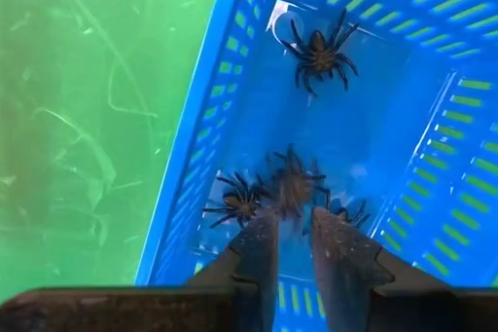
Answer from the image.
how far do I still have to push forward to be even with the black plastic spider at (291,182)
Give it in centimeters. 4
